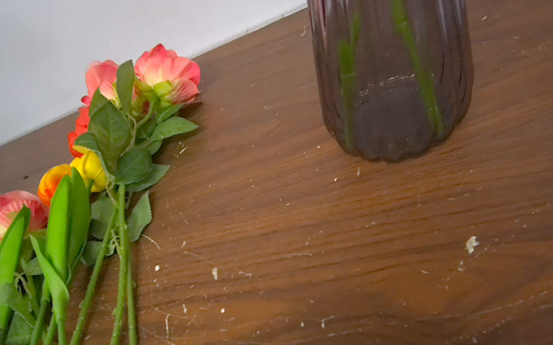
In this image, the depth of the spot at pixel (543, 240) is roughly 184 millimeters.
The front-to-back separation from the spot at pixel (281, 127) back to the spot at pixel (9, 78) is 219 millimeters.
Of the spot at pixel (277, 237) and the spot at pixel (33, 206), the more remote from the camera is the spot at pixel (33, 206).
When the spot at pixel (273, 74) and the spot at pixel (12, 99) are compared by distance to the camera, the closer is the spot at pixel (273, 74).
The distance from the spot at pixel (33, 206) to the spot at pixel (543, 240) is 436 millimeters.
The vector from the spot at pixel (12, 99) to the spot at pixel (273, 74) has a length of 494 millimeters.
